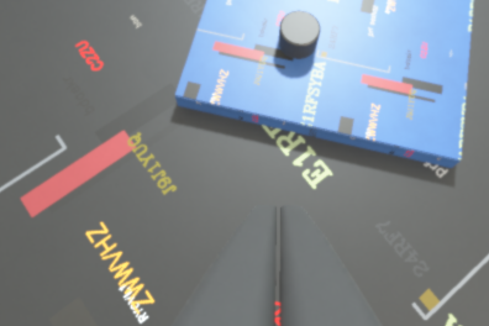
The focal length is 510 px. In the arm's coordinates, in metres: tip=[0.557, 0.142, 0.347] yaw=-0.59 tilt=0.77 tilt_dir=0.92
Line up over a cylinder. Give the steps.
Cylinder: at (299, 35)
Where the gripper would land, going straight down: (259, 283)
Error right in the image: about 0.025 m
Error up in the image: about 0.178 m
Image right, in the arm's axes = (cos(yaw), sin(yaw)) = (cos(-0.59), sin(-0.59)) = (0.831, -0.556)
Image up, in the arm's axes = (-sin(yaw), cos(yaw)) = (0.556, 0.831)
Move = error right * image right + error up * image up = 0.025 * (0.831, -0.556) + 0.178 * (0.556, 0.831) = (0.120, 0.134) m
Target = tip + move = (0.557, 0.142) + (0.120, 0.134) = (0.677, 0.276) m
Distance to move = sqrt(0.120^2 + 0.134^2) = 0.180 m
Lined up to begin with (within 0.02 m)? 0.180 >= 0.02, so no
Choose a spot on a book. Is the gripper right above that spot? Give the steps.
Book: at (357, 63)
Where the gripper would land, going straight down: (259, 283)
Error right in the image: about 0.075 m
Error up in the image: about 0.168 m
Image right, in the arm's axes = (cos(yaw), sin(yaw)) = (cos(-0.59), sin(-0.59)) = (0.831, -0.556)
Image up, in the arm's axes = (-sin(yaw), cos(yaw)) = (0.556, 0.831)
Move = error right * image right + error up * image up = 0.075 * (0.831, -0.556) + 0.168 * (0.556, 0.831) = (0.156, 0.098) m
Target = tip + move = (0.557, 0.142) + (0.156, 0.098) = (0.713, 0.240) m
Distance to move = sqrt(0.156^2 + 0.098^2) = 0.184 m
Lined up (within 0.02 m)? 0.184 >= 0.02, so no
